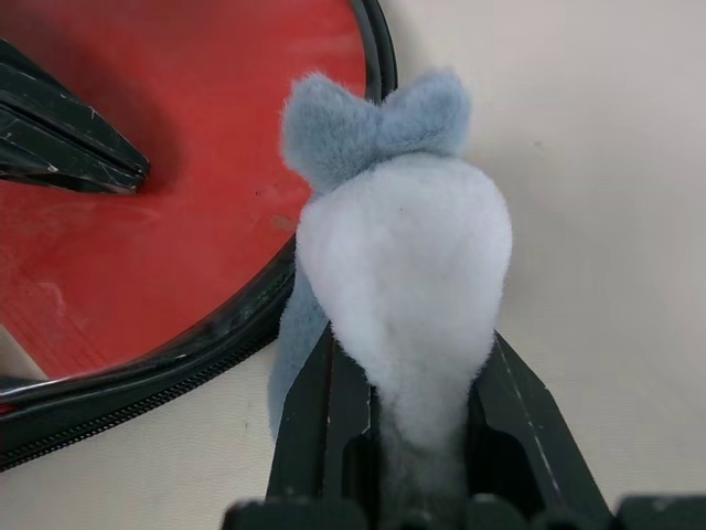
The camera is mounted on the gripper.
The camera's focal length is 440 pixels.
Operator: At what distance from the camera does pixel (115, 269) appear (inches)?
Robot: 5 inches.
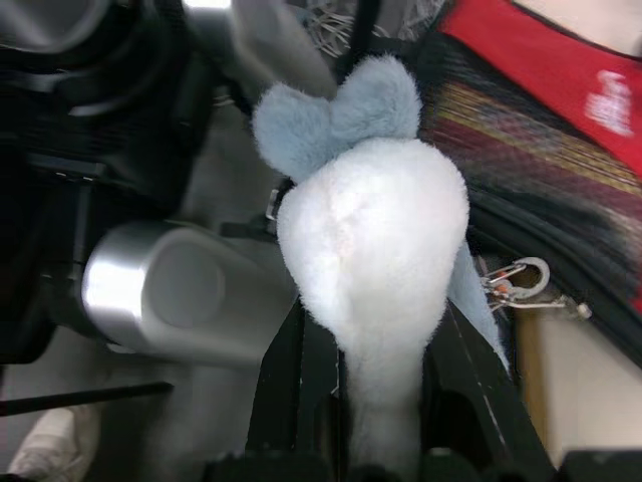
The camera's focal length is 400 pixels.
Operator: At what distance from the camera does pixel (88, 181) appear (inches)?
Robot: 9 inches.
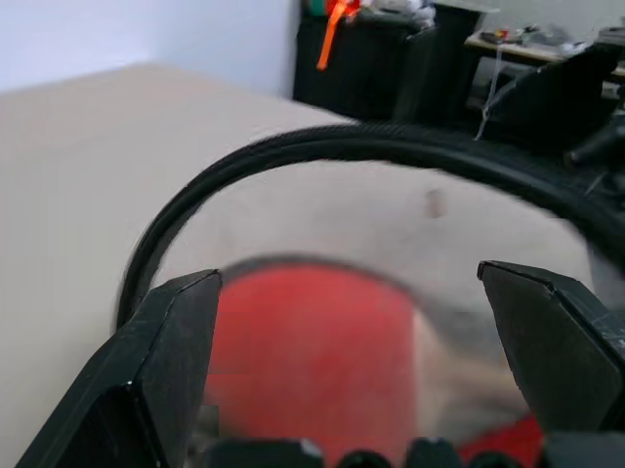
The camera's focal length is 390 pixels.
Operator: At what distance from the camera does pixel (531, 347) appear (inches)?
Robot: 3 inches.
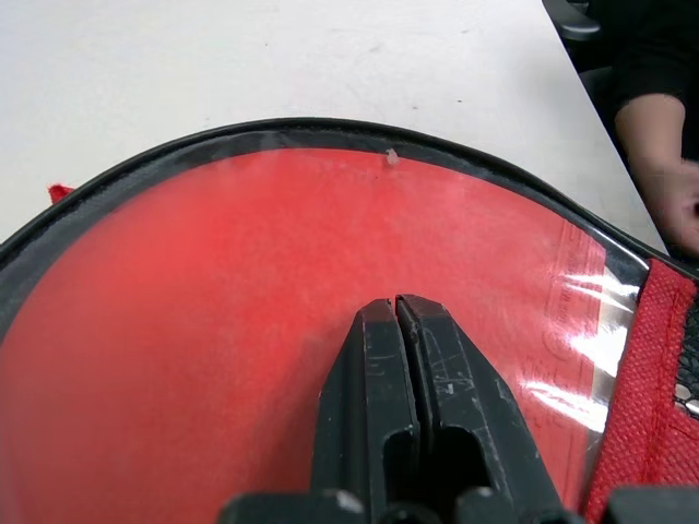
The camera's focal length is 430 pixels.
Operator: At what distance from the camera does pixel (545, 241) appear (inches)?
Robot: 5 inches.
